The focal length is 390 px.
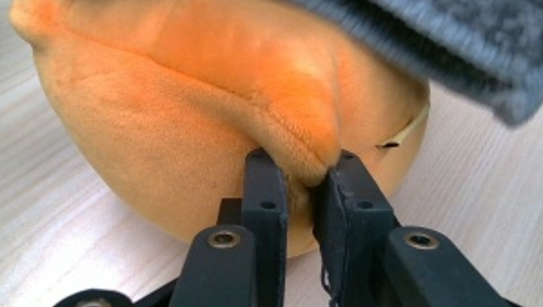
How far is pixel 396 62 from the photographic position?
100 mm

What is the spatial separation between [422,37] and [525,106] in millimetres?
31

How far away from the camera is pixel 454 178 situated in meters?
0.21

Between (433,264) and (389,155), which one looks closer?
(433,264)

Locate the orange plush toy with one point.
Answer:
(191, 106)

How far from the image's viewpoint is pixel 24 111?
0.21 meters

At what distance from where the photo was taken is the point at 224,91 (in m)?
0.09

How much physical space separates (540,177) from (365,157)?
152 mm

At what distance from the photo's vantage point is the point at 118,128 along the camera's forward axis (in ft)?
0.33

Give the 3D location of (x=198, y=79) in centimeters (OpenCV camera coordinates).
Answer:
(-1.8, -1.8, 9.5)

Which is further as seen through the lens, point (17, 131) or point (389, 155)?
point (17, 131)

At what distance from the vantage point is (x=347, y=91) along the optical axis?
99 millimetres

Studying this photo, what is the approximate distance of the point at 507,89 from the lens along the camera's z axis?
9.9 cm

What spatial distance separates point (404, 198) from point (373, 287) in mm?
125

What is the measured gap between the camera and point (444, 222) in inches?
7.45

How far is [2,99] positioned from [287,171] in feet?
0.65

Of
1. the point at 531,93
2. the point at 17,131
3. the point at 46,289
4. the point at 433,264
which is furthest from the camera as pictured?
the point at 17,131

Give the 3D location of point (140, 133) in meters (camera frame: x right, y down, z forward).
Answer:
(-0.033, -0.005, 0.099)
